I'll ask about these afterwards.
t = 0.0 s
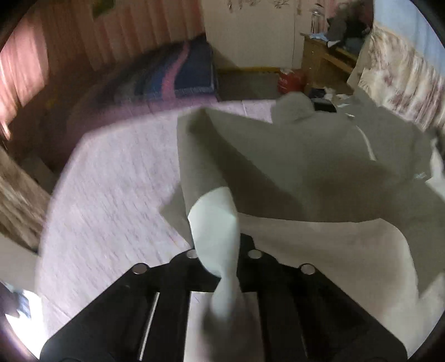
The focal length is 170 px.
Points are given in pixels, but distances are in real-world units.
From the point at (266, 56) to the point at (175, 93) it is 174.9 cm.
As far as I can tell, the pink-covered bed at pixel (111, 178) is 22.2 cm from the camera.
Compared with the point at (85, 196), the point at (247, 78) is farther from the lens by 175.0 cm.
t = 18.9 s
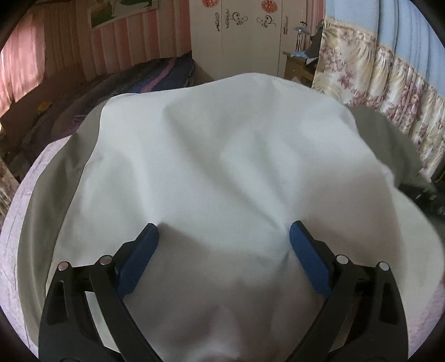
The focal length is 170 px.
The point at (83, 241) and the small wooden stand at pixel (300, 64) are 179.3 cm apart.
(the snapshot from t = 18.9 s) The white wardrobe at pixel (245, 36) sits 165.9 cm from the camera.
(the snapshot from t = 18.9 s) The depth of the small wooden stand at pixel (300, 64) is 122.3 cm.
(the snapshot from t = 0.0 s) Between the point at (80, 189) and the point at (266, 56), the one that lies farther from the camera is the point at (266, 56).
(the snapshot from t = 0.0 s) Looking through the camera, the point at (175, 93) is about 92.5 cm away.
